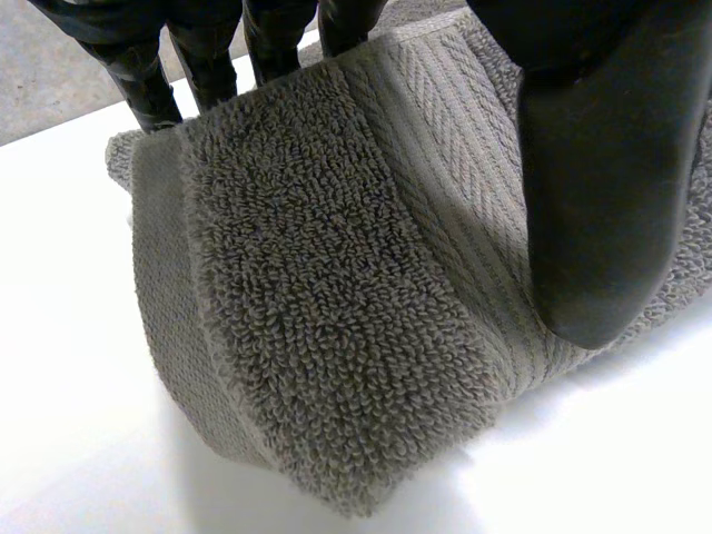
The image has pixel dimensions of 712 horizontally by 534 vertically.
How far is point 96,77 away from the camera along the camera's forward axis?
0.54 metres

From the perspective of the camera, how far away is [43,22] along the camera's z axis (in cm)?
49.0

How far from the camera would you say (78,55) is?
519mm

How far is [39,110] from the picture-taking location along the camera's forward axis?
1.699 ft

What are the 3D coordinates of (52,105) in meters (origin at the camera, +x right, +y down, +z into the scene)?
(-0.368, -0.200, 0.523)

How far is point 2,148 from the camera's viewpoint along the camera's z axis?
19.43 inches

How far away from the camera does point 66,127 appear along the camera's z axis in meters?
0.51

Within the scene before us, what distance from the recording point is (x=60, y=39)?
0.50 metres

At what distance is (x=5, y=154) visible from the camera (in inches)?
18.62

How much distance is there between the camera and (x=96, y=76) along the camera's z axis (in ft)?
1.76
